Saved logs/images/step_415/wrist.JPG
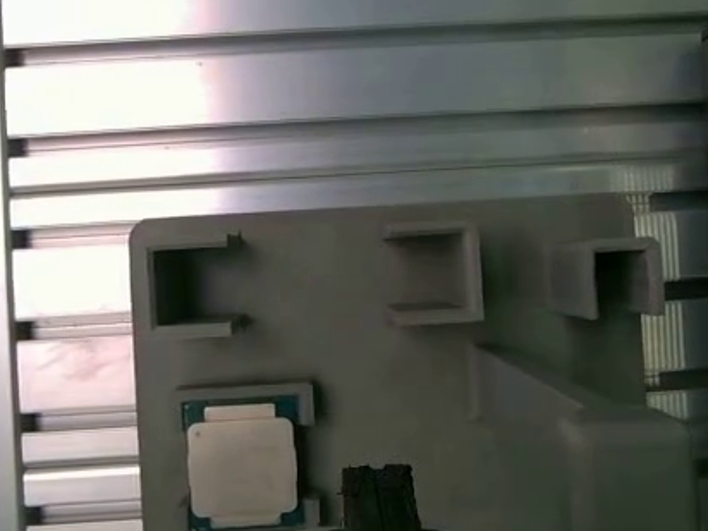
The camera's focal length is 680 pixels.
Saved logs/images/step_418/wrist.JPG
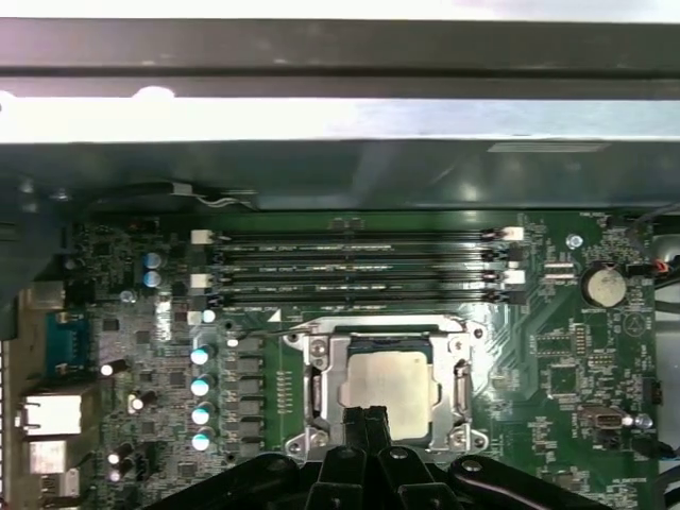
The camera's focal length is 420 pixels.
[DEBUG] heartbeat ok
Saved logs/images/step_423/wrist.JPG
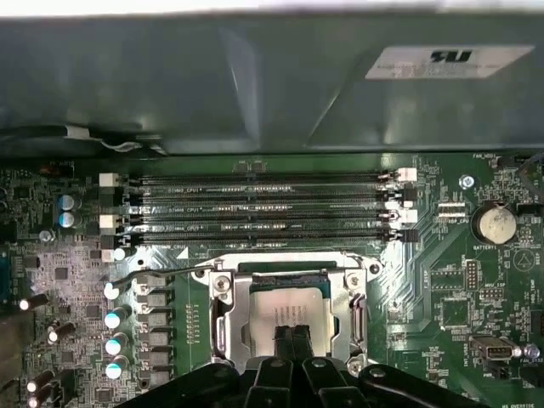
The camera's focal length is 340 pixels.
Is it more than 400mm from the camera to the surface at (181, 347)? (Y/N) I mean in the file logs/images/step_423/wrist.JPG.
N
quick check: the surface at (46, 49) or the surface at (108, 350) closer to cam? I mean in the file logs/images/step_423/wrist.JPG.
surface at (46, 49)
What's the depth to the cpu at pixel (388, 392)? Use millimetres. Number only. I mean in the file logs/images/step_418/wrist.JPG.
207
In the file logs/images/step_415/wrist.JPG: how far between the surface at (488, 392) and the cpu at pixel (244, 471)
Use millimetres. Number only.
102
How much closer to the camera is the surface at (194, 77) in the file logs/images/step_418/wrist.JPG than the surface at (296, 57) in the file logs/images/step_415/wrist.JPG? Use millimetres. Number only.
229
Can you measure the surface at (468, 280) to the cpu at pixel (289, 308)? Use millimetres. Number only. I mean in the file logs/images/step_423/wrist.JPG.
102
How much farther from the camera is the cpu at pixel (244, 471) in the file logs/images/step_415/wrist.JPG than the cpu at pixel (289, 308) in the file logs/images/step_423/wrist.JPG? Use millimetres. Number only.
101
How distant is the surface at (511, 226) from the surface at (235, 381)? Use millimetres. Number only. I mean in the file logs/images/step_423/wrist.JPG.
166
